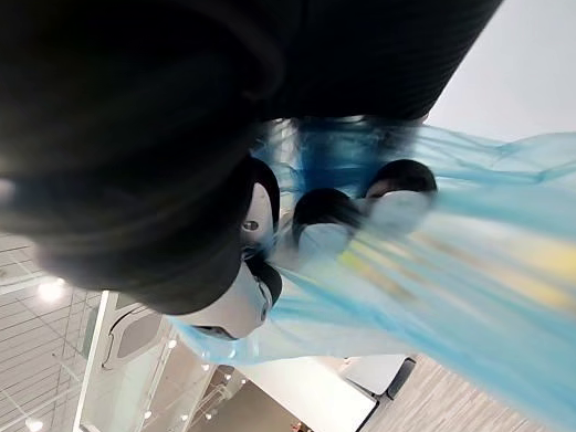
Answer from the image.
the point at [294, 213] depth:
115 millimetres
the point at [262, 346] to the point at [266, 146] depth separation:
40 millimetres
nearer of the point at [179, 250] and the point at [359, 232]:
the point at [179, 250]
